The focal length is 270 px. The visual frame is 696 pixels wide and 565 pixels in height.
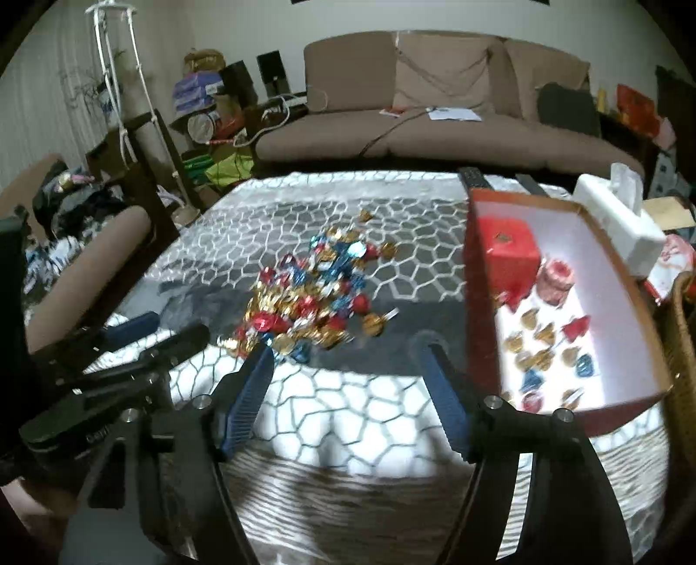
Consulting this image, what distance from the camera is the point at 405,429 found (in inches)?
7.62

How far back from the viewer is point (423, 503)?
0.474ft

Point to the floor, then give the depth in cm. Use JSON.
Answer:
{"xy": [543, 347], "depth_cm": 21.3}

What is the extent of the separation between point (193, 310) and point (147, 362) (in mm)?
253

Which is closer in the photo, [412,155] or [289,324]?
[289,324]

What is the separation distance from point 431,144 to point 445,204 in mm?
557

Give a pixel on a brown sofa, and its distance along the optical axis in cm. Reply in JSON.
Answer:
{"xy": [435, 113], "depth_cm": 92.7}

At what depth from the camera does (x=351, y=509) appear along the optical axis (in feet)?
0.492

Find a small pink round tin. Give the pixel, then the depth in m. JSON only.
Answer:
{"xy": [557, 278], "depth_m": 0.222}

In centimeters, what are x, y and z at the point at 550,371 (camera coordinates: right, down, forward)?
(19.8, 8.8, 19.4)

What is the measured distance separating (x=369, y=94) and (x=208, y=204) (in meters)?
1.185

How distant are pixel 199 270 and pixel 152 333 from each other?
0.818 ft

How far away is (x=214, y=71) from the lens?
1268mm

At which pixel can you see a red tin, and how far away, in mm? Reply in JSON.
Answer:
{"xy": [507, 248], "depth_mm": 236}

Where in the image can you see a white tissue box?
(617, 222)

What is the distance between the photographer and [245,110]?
3.337ft

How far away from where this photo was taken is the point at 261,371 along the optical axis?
0.344 feet

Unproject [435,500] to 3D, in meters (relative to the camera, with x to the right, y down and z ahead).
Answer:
(0.068, 0.167, 0.144)

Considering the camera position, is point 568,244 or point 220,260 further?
point 220,260

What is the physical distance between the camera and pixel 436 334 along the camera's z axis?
256 millimetres

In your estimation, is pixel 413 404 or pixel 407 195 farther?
pixel 407 195

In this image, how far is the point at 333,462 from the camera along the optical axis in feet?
0.597

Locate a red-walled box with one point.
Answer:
(609,243)
